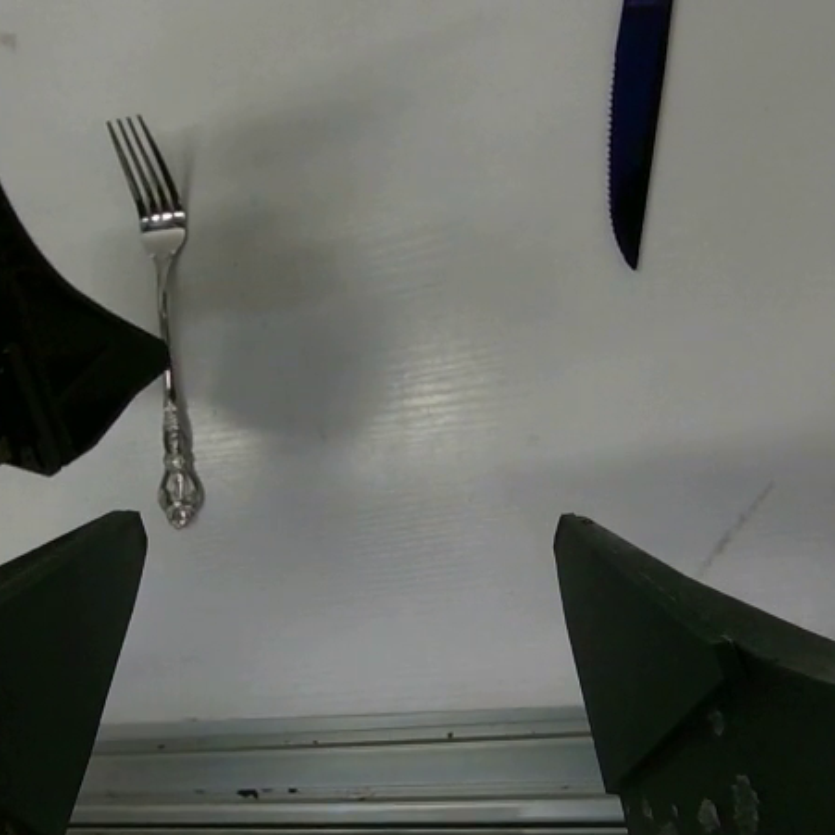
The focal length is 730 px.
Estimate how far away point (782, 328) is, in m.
0.284
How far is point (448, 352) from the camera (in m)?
0.327
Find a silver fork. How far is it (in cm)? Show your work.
Position in the image: (149, 180)
Opposite edges: (139, 117), (194, 517)
Size in the image = √((194 − 139)² + (517 − 117)²) = 404 px
Real size ≈ 20.8 cm
Distance from the camera = focal length × real size ÷ size in the image = 730 × 20.8 ÷ 404 = 37.6 cm
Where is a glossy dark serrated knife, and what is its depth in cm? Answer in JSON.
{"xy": [643, 41], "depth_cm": 29.4}
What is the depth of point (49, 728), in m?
0.108
